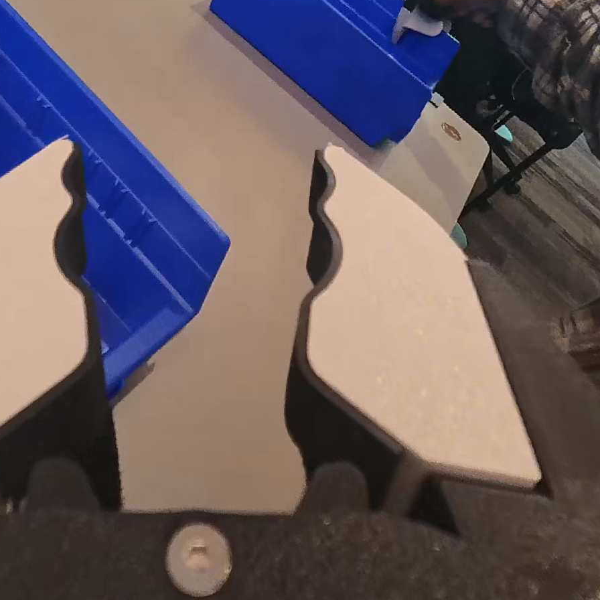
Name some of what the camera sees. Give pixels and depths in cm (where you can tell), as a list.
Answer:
- large blue bin (48, 130)
- smaller blue bin (313, 32): 58.0 cm

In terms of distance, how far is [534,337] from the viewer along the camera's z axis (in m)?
0.09

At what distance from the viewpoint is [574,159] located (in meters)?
3.75

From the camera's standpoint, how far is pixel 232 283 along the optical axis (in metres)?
0.41

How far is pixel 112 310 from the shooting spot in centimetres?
33.0

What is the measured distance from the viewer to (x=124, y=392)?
31.5 centimetres

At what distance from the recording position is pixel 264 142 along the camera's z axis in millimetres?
523

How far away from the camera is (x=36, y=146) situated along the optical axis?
293mm

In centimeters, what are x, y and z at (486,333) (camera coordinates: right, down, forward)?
(2.5, 0.3, 8.6)

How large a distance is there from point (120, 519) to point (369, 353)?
0.127 feet

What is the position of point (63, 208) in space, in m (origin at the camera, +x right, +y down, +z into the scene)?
(-0.044, -0.017, 0.092)

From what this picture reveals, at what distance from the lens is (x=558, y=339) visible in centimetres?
57.0
